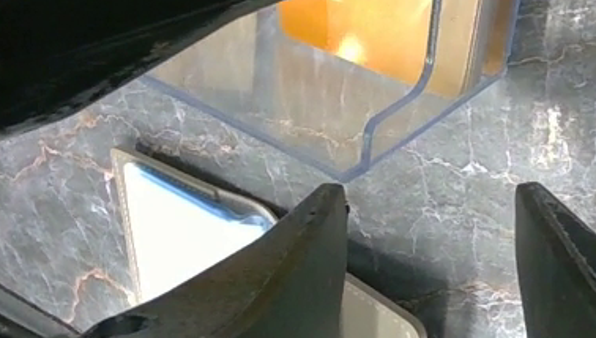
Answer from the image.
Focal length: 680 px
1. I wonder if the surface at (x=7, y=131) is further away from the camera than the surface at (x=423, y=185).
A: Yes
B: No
B
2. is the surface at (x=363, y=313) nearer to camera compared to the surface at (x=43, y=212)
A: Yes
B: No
A
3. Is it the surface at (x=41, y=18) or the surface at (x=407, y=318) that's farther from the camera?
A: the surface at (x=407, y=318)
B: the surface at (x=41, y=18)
A
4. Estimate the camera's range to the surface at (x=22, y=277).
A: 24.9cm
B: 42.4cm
B
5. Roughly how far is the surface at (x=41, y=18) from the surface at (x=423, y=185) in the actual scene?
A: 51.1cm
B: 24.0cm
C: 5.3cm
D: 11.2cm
D
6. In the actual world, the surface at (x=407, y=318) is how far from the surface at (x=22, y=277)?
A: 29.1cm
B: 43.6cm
A
